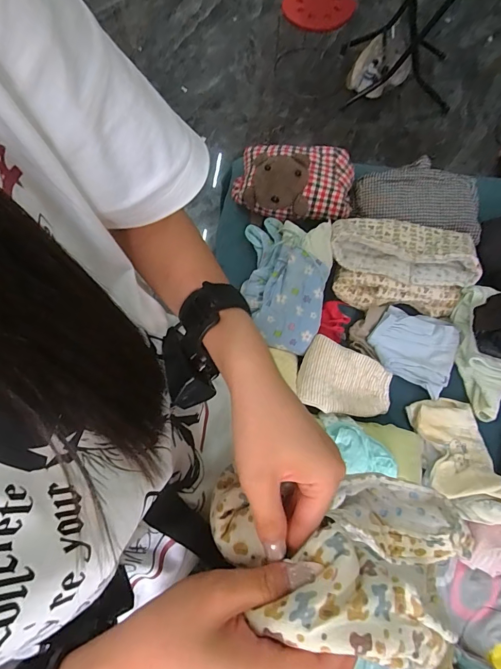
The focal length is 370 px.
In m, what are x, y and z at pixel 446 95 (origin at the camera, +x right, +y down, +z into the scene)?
(0.865, -1.051, 1.644)

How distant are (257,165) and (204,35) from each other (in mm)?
1499

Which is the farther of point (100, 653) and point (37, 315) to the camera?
point (100, 653)

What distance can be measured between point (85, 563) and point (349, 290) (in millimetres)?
745

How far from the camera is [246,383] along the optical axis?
0.24 meters

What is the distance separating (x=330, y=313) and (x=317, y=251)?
0.14 m

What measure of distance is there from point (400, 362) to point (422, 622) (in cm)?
62.6

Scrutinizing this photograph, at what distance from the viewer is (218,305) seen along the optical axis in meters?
0.26

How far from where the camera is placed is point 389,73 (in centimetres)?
162.8

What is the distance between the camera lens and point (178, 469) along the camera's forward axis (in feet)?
1.08

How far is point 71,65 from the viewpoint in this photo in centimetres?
17.1

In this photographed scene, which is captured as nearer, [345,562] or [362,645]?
[362,645]

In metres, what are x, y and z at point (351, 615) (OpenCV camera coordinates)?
(0.053, 0.147, 0.196)

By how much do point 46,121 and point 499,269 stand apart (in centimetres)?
93.3

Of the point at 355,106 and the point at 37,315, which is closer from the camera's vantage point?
the point at 37,315

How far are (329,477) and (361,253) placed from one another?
2.266ft

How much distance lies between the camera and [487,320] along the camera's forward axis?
0.74m

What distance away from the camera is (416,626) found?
8.50 inches

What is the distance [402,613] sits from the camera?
0.21 m

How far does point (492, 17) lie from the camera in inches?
73.14

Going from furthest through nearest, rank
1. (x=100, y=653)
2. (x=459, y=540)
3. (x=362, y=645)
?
1. (x=459, y=540)
2. (x=100, y=653)
3. (x=362, y=645)

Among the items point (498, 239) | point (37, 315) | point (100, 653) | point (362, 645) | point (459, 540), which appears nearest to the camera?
point (37, 315)

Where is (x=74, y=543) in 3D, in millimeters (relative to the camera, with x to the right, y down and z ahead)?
(-91, 108, 195)
